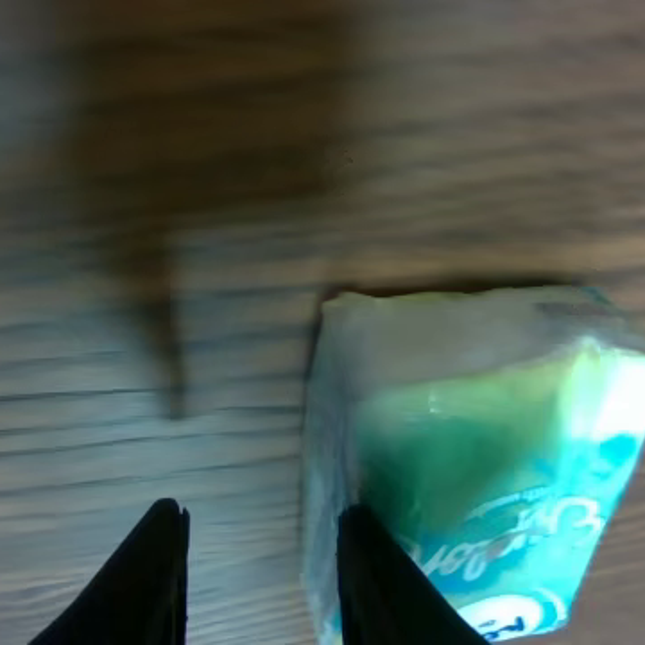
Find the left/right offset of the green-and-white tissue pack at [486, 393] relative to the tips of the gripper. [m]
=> right: 0.030 metres
